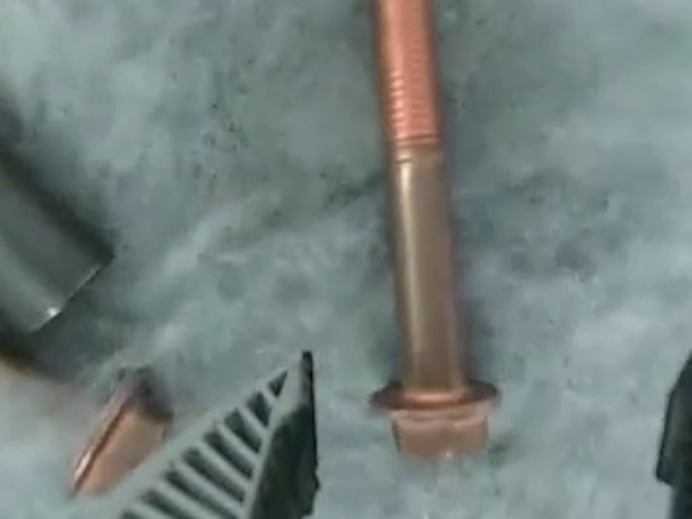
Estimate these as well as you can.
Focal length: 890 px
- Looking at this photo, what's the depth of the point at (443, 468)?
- ~14.2 centimeters
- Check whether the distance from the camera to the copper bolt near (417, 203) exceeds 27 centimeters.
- no
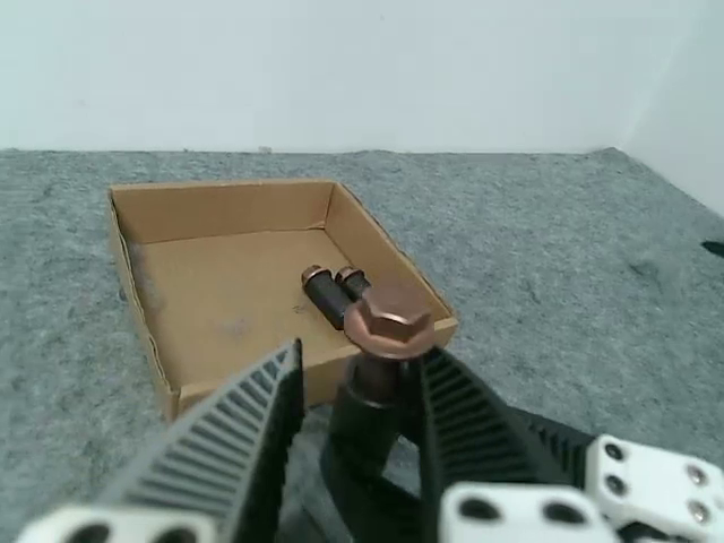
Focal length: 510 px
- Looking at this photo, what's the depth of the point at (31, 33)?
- ~40.0 centimeters
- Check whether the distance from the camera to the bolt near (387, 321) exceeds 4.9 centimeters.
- yes
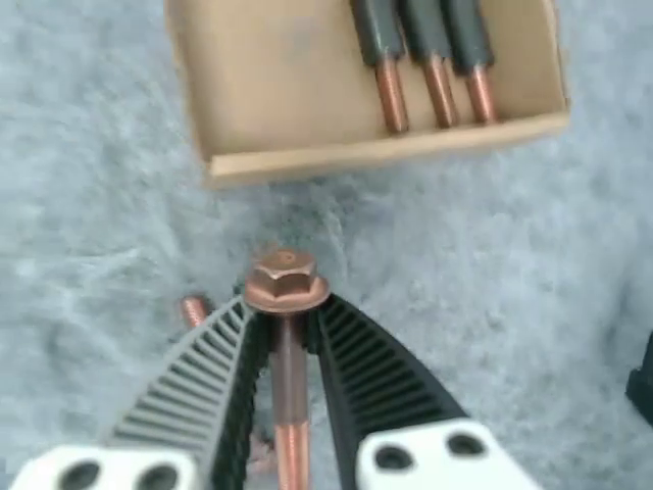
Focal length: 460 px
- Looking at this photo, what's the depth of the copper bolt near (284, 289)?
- ~11.1 centimeters
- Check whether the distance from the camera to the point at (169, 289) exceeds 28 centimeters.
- no
